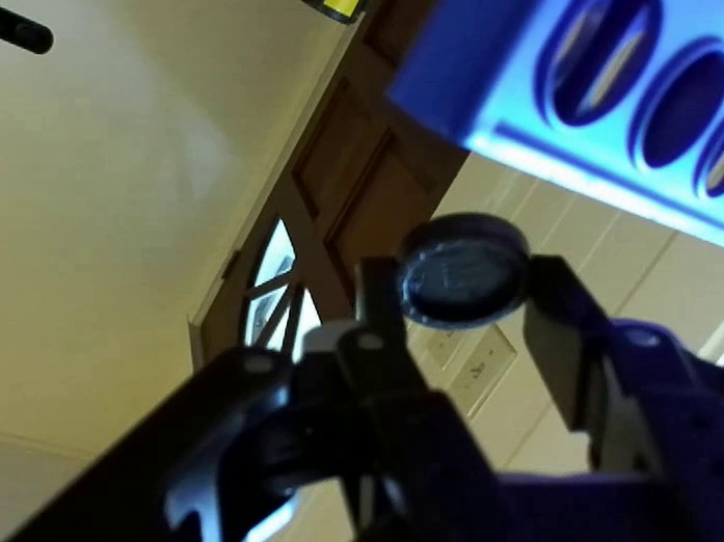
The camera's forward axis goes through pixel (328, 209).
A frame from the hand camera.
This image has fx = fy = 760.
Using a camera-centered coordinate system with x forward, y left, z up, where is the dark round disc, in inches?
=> (6.3, -1.1, -0.3)
